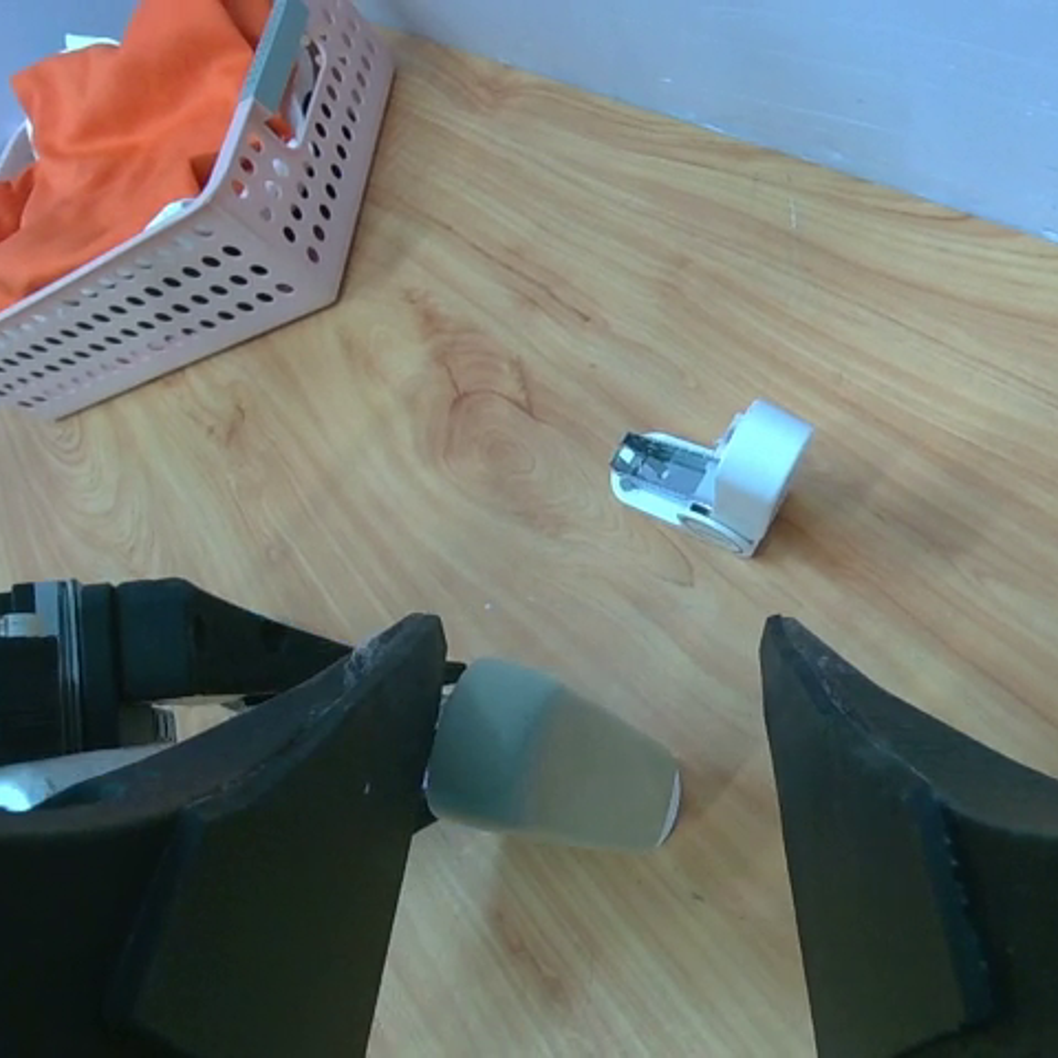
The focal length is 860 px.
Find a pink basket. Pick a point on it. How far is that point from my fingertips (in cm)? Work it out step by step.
Where the fingertips would meet: pixel (600, 636), depth: about 14.9 cm
Pink basket: pixel (250, 258), depth: about 41.0 cm
Ahead = object depth - fingertip depth = 41.0 - 14.9 = 26.1 cm
Right of the fingertips: about -18.0 cm
Down from the fingertips: about -14.7 cm
Total distance = sqrt(ahead^2 + right^2 + down^2) = sqrt(26.1^2 + (-18.0)^2 + (-14.7)^2) = 34.9 cm
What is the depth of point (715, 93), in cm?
32.9
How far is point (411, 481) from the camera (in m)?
0.358
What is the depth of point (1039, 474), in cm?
23.0
